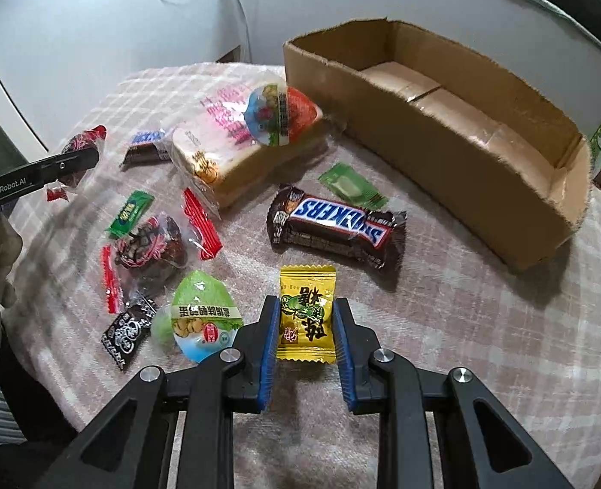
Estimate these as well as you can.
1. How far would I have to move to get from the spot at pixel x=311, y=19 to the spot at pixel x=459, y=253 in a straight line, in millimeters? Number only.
685
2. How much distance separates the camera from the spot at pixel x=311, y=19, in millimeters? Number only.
499
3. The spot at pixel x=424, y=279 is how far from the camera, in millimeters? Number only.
144
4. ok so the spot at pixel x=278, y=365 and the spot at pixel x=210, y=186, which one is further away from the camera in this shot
spot at pixel x=210, y=186
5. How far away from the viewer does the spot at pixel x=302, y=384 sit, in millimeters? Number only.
121
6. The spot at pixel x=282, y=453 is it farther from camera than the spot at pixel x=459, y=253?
nope
